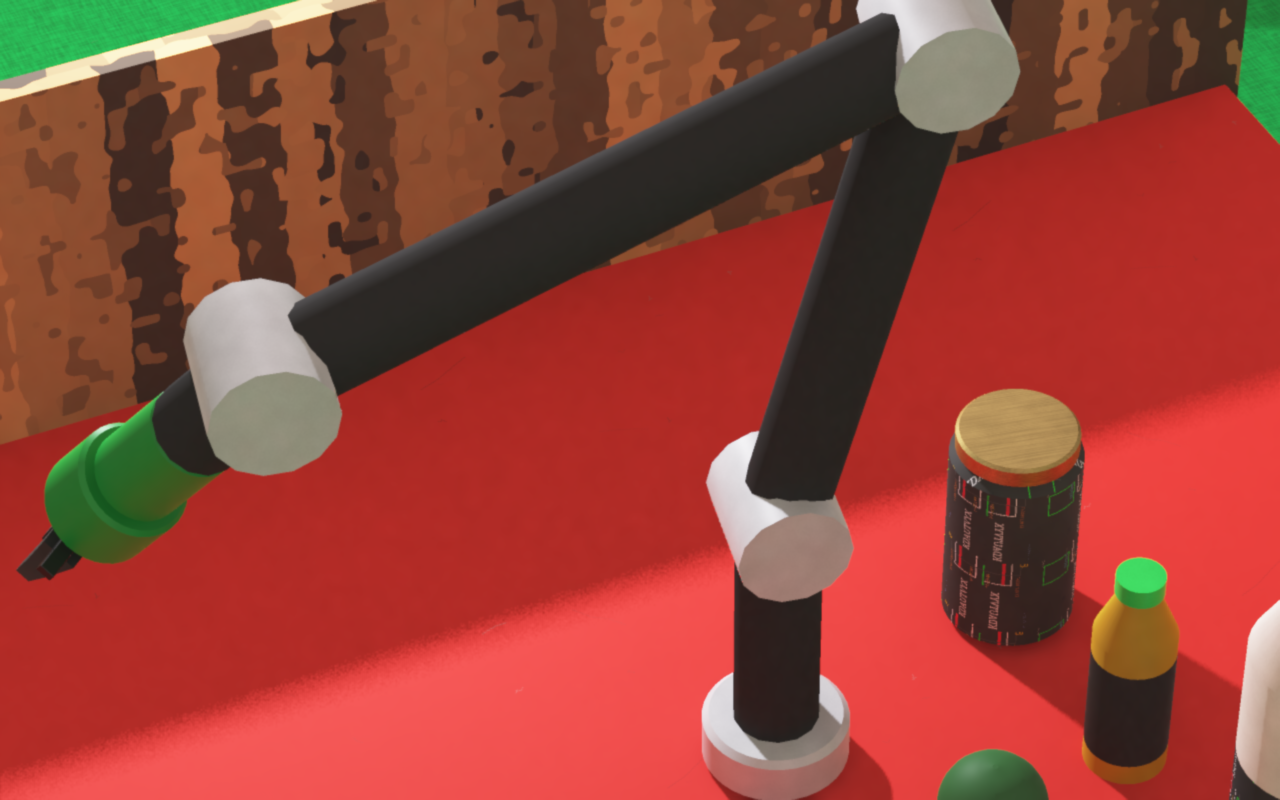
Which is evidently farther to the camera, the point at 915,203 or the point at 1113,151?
the point at 1113,151

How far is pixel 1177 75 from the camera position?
3085 mm

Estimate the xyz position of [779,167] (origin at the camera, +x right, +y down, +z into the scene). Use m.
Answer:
(0.073, -0.122, 2.243)

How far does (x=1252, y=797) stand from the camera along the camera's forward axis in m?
2.39

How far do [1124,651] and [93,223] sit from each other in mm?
723

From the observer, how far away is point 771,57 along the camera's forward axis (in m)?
2.91

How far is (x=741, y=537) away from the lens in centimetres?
245.1

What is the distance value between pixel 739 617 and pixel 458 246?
42.5 cm

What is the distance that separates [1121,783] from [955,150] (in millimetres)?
605

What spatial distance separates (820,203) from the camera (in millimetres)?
3014

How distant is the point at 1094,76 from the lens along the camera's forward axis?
3.05m

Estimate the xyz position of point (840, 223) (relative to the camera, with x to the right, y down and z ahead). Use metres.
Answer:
(0.109, -0.096, 2.341)

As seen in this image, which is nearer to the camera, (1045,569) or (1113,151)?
(1045,569)

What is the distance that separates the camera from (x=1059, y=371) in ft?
9.44

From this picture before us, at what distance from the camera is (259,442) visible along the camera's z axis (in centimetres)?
215.7

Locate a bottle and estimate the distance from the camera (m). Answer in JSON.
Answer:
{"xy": [1131, 677], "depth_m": 2.536}

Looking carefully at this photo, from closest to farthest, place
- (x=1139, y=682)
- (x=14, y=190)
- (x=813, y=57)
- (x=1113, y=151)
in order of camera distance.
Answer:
(x=813, y=57)
(x=1139, y=682)
(x=14, y=190)
(x=1113, y=151)

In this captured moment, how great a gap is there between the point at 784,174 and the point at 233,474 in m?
0.45
